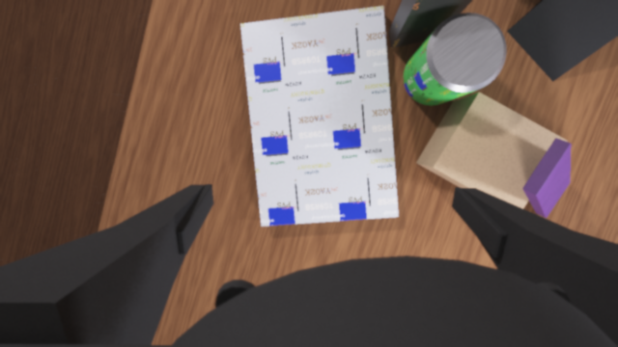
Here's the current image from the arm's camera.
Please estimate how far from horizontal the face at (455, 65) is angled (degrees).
0 deg.
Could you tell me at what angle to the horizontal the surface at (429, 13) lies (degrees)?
90 deg.
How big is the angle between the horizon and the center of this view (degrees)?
83 deg.
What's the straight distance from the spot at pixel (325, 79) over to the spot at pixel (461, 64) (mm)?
157 mm.
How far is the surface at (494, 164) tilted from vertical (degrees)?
90 deg.
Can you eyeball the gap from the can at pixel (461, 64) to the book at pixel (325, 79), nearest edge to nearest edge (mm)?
19 mm.
